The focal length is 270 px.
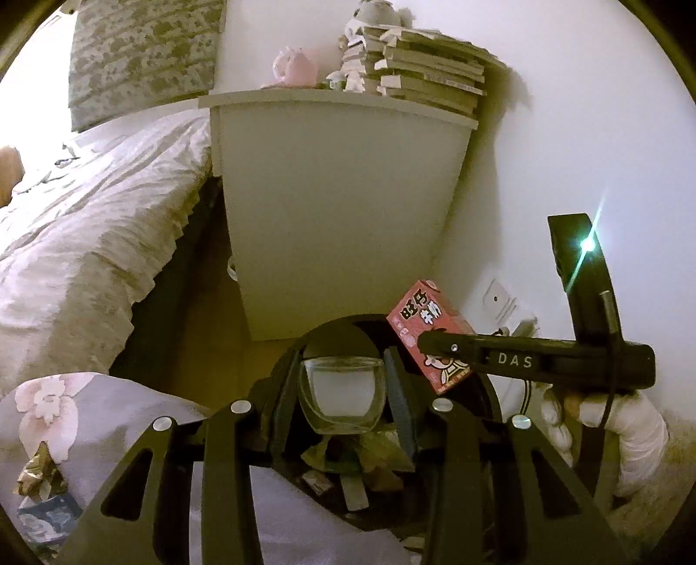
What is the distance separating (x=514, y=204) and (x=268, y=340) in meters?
0.82

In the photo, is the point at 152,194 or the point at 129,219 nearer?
the point at 129,219

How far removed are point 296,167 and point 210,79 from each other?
1304 millimetres

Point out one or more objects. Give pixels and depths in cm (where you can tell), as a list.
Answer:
- clear cup [342,393]
- black bin [487,393]: 27.7 cm

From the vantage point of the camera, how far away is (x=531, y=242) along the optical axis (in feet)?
1.42

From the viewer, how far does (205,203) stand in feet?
3.43

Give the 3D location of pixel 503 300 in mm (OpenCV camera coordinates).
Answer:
(358, 24, 520)

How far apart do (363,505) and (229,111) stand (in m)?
0.74

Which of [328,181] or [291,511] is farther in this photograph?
[328,181]

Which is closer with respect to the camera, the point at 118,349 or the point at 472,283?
the point at 118,349

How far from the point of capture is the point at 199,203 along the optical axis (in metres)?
0.95

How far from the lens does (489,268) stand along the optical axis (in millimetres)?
564

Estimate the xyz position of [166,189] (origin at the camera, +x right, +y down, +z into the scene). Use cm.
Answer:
(-57.4, -33.0, 69.1)

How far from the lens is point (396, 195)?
0.60 meters

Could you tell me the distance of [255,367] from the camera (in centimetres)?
78.7

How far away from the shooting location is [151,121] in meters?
1.08

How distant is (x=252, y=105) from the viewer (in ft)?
1.27

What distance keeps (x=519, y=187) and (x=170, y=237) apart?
3.013 feet
